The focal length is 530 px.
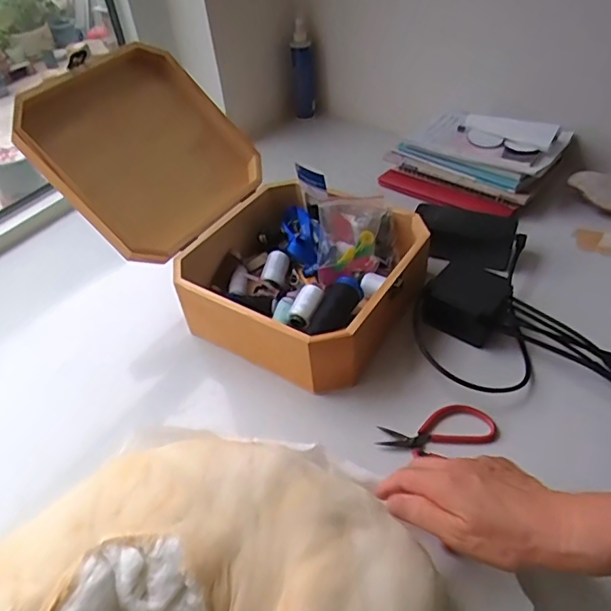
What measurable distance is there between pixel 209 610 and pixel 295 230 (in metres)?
0.468

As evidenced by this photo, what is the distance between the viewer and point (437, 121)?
876mm

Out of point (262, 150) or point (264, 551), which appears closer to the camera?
point (264, 551)

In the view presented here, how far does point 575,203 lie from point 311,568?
0.661 meters

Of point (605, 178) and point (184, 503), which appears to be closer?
point (184, 503)

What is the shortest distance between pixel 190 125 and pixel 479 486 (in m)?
0.581

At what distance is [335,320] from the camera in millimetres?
631

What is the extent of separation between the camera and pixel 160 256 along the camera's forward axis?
2.031 ft

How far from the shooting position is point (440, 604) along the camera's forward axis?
37.2 cm

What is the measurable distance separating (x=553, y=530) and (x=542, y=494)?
3.2cm

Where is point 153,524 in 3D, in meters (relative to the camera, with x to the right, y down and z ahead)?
(-0.109, 0.157, 0.382)

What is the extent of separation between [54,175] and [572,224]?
67.6cm

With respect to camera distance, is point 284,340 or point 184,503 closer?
point 184,503

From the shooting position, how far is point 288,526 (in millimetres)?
383

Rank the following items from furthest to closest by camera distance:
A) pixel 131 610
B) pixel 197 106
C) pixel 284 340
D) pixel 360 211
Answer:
pixel 197 106 → pixel 360 211 → pixel 284 340 → pixel 131 610

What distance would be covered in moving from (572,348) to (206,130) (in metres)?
0.531

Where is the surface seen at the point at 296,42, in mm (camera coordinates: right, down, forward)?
(-16, -470, 948)

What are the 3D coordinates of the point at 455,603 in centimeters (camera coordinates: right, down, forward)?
(11.7, 23.2, 41.5)

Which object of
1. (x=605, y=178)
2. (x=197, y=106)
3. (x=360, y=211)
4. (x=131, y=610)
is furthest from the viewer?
(x=605, y=178)

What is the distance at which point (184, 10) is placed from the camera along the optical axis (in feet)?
2.740

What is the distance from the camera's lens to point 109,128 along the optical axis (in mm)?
699

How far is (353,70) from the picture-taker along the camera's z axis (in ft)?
2.913

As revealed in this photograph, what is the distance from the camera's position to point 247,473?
1.360ft
